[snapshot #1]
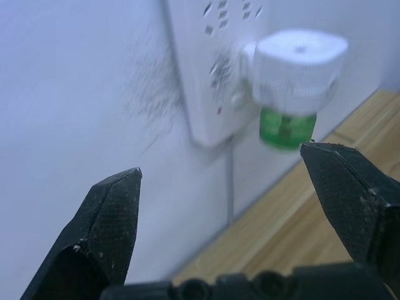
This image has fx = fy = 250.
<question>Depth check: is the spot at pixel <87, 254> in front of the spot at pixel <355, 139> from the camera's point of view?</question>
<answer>yep</answer>
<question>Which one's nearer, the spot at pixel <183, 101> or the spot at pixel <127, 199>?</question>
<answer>the spot at pixel <127, 199></answer>
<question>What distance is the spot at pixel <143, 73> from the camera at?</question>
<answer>approximately 0.168 m</answer>
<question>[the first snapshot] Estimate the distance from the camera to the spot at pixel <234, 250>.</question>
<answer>approximately 0.291 m</answer>
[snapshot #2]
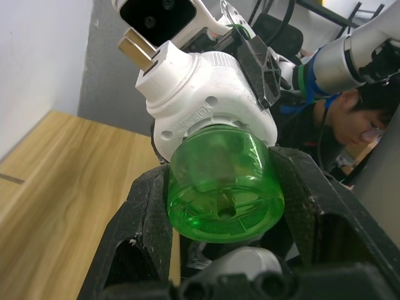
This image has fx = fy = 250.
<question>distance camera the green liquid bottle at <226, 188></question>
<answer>approximately 0.081 m</answer>
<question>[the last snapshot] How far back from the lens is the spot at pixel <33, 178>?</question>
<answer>approximately 0.315 m</answer>
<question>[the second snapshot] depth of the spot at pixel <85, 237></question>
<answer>approximately 0.297 m</answer>
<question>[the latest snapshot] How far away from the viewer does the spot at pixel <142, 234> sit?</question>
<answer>approximately 0.063 m</answer>
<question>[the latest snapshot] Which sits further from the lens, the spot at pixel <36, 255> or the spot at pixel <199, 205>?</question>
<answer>the spot at pixel <36, 255></answer>
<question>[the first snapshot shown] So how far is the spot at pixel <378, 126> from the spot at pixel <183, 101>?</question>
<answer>approximately 0.415 m</answer>
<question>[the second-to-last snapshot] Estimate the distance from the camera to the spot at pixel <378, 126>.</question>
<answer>approximately 0.440 m</answer>
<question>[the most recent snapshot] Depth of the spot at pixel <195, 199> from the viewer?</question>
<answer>approximately 0.085 m</answer>
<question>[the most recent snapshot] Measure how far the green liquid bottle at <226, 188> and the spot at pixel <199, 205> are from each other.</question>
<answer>approximately 0.013 m</answer>
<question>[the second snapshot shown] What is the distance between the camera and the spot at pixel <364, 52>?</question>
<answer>approximately 0.270 m</answer>
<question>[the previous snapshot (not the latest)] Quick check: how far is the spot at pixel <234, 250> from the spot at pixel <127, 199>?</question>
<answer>approximately 0.236 m</answer>
